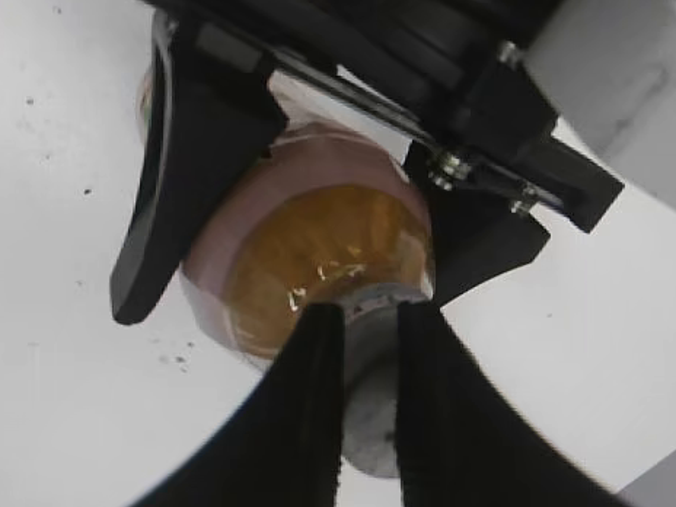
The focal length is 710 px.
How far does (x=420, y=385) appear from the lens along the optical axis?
3.63 inches

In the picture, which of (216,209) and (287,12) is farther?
(216,209)

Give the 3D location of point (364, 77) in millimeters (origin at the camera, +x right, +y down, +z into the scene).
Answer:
(5, -35, 142)

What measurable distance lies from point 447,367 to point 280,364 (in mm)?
22

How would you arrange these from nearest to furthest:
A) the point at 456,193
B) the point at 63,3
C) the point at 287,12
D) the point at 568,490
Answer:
the point at 568,490 < the point at 287,12 < the point at 456,193 < the point at 63,3

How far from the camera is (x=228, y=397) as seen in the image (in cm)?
37.4

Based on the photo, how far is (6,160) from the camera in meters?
0.30

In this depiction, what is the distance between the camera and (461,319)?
394 millimetres

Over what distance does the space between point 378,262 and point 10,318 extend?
0.23 m

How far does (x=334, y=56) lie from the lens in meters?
0.14

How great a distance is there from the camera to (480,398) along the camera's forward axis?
8.8cm

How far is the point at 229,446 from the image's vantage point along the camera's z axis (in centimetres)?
8.0

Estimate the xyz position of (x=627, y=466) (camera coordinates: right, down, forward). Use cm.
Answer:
(19.4, 14.3, 48.0)

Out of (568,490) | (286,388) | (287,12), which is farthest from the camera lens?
(287,12)

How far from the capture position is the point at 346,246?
0.15 meters

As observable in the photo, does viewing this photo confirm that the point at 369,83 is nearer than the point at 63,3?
Yes

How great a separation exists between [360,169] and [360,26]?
1.32 inches

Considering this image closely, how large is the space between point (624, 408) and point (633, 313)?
70 millimetres

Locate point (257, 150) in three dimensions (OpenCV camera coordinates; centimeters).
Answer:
(-1.6, -2.1, 14.5)

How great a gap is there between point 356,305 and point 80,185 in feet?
0.73

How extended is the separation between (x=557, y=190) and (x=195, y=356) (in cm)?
22.4

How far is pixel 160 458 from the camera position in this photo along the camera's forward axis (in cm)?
37.8
